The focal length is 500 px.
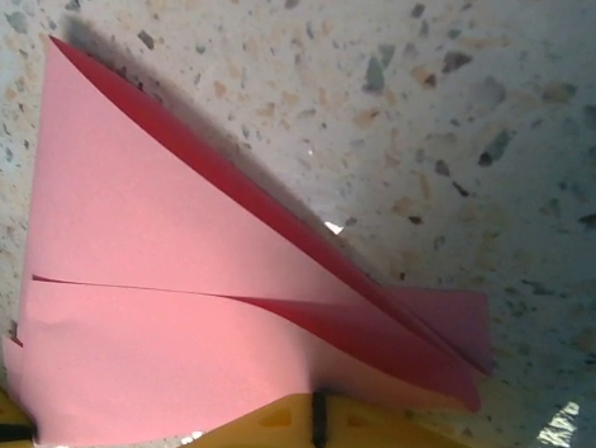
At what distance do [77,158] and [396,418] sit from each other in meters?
0.070

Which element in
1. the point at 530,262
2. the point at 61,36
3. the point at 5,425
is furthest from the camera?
the point at 5,425

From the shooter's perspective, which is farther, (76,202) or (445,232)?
(76,202)

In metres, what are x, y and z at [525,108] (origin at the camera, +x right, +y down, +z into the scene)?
(0.024, -0.012, 0.052)

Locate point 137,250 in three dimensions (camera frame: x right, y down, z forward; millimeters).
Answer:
(-30, 5, 93)

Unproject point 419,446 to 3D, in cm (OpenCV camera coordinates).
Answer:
(1.7, 3.2, 6.9)

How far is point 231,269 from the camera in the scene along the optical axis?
0.272 feet

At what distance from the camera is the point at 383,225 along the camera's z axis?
2.68 inches

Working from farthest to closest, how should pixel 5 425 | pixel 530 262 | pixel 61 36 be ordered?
pixel 5 425
pixel 61 36
pixel 530 262

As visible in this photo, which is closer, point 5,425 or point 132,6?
point 132,6

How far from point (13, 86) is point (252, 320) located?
0.200ft

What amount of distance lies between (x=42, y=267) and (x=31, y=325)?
0.094 feet

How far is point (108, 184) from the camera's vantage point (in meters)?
0.088

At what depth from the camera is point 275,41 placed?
63mm

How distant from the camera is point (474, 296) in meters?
0.066

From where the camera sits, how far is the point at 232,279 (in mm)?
84

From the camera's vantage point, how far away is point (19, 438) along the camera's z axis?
0.169m

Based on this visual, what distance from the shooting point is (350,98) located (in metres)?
0.061

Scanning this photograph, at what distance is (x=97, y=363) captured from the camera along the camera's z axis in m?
0.125

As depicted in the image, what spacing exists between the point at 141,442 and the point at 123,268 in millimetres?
70

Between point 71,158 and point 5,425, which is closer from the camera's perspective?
point 71,158

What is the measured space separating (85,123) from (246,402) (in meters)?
0.061

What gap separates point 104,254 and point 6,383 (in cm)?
10.7
